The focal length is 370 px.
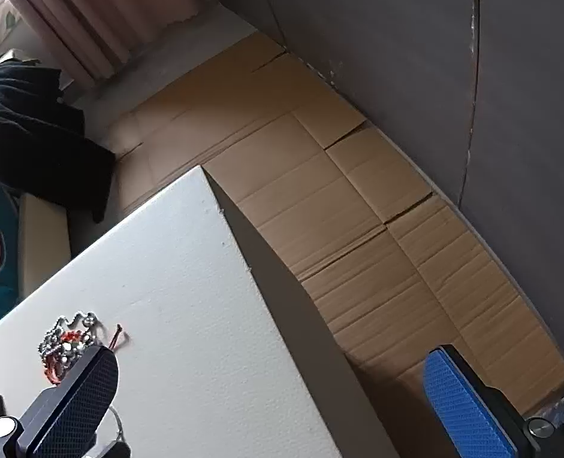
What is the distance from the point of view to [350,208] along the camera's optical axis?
75.2cm

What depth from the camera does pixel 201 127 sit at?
3.422ft

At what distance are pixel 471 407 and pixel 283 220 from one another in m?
0.722

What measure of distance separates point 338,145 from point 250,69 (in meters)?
0.479

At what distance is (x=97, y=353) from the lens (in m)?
0.089

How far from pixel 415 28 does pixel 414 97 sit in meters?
0.151

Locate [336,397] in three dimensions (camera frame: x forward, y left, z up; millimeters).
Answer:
(236, -39, -117)

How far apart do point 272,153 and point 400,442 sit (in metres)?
0.694

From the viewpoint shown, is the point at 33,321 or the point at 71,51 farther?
the point at 71,51

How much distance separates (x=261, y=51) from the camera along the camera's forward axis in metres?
1.142

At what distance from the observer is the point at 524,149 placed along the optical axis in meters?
0.388

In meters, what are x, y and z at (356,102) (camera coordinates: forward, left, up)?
(0.848, -0.181, 0.308)

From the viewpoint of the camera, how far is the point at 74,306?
281 millimetres

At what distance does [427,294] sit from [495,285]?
13.2 centimetres

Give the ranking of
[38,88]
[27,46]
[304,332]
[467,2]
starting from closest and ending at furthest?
[304,332] → [467,2] → [38,88] → [27,46]

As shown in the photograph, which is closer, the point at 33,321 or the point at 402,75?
the point at 33,321

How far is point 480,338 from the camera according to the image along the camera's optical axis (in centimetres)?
54.6

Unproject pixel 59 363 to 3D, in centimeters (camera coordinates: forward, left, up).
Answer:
(25.3, 18.6, -11.1)

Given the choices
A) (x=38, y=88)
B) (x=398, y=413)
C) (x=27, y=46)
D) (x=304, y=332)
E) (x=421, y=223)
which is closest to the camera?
(x=304, y=332)

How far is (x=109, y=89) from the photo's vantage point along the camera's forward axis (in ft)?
4.617

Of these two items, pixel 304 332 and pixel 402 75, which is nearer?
pixel 304 332

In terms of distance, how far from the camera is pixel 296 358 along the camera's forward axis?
8.18 inches

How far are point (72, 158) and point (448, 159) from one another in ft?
3.118
